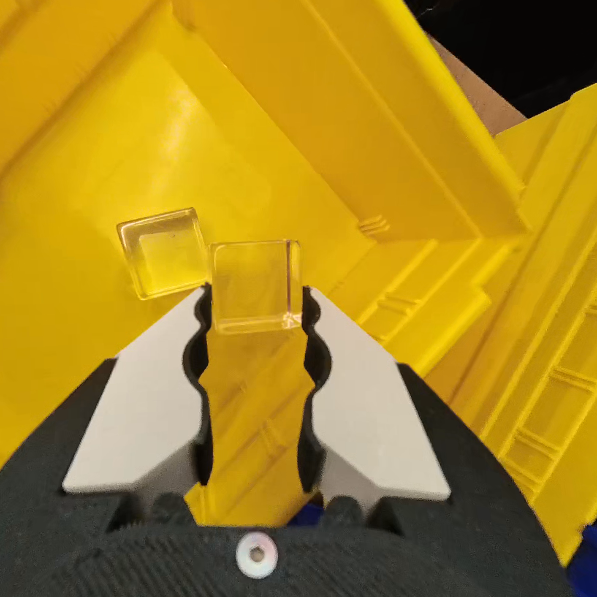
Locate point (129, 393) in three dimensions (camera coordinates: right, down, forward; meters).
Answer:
(-0.041, 0.023, 0.076)

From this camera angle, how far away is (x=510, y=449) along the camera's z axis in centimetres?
24.1

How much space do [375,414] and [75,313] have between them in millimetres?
181

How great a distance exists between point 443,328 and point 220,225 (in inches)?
5.21

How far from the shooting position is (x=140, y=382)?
0.261 feet

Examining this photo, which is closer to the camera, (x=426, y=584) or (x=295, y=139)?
(x=426, y=584)

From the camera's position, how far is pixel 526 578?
2.08 inches

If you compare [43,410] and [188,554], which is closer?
[188,554]

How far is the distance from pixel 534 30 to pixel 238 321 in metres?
0.36

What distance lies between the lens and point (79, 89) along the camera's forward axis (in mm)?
166

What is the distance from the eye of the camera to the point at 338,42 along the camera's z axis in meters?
0.14

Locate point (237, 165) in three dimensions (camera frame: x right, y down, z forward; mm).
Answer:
(-37, -77, 202)

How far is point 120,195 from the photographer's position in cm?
18.2

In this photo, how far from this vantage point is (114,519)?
0.171ft

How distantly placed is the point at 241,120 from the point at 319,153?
0.05 meters

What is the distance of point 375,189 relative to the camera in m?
0.19

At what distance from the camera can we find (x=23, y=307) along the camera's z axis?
173 mm

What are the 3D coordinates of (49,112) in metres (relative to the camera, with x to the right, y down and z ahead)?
(-0.123, -0.091, 0.160)

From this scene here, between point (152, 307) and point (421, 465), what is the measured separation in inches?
6.78

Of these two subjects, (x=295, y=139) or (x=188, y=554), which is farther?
(x=295, y=139)

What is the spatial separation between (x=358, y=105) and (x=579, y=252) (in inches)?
4.45
